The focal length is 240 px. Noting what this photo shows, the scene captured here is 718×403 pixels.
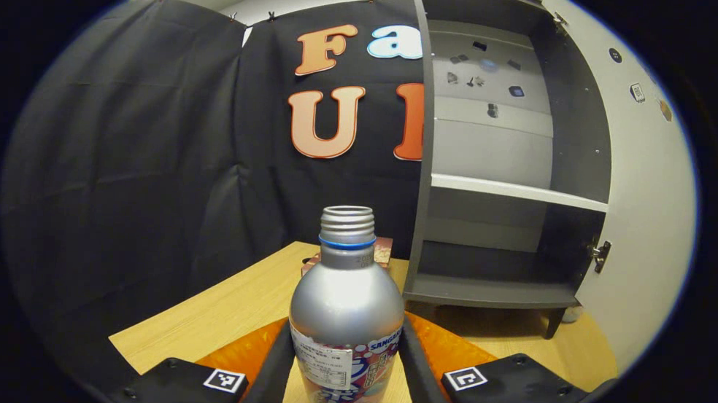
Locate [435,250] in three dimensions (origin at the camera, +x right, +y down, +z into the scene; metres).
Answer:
(0.174, 0.122, 0.493)

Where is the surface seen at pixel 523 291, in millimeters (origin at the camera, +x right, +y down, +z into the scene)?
(288, 170, 299)

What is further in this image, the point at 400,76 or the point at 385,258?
the point at 400,76

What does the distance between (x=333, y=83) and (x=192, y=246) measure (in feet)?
2.850

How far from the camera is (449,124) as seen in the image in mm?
542

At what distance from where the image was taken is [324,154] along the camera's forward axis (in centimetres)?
80.7

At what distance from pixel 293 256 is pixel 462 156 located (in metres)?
0.612

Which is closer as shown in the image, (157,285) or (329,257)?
(329,257)

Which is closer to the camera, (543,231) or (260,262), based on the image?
(543,231)

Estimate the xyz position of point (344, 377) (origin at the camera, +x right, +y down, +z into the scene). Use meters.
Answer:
(-0.006, 0.105, 0.090)

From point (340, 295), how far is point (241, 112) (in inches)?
39.86

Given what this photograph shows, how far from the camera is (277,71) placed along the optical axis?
0.832 m

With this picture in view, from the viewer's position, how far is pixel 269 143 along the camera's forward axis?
2.991 ft

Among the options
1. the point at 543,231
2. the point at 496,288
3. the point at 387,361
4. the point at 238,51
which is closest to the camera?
the point at 387,361

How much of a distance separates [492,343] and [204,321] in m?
0.564

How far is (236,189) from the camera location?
87.4 centimetres

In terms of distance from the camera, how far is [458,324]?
1.269 ft

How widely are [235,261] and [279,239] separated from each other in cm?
23.0

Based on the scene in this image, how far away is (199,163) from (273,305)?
2.158 ft

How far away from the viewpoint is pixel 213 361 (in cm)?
6.6

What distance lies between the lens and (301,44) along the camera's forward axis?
2.548ft

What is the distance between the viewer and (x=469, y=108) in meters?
0.519

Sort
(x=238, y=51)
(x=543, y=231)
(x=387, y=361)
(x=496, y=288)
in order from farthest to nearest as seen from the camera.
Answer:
(x=238, y=51), (x=543, y=231), (x=496, y=288), (x=387, y=361)
